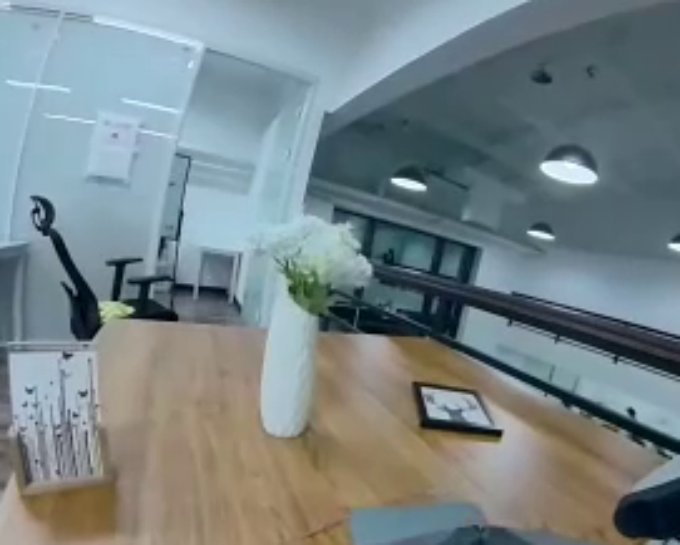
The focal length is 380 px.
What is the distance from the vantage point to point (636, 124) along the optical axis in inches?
124.86

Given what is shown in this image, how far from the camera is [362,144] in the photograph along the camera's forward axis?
6.044 m

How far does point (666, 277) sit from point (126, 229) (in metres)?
6.188

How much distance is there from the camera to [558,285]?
5.129m

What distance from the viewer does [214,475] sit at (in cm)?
40.9

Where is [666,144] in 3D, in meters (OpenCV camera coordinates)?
(3.375, -1.624, 3.138)

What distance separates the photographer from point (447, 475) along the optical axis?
446mm

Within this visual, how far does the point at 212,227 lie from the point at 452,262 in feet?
11.274

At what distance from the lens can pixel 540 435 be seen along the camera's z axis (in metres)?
0.590

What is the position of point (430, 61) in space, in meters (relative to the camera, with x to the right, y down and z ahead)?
(0.447, -1.234, 2.096)

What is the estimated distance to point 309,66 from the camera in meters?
3.290

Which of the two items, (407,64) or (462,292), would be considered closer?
(462,292)

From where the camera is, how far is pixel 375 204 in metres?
6.089

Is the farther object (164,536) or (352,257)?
(352,257)

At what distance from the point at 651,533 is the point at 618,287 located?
590.1cm

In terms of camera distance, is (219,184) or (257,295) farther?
(219,184)

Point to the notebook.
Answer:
(415, 526)

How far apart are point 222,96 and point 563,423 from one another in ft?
14.057
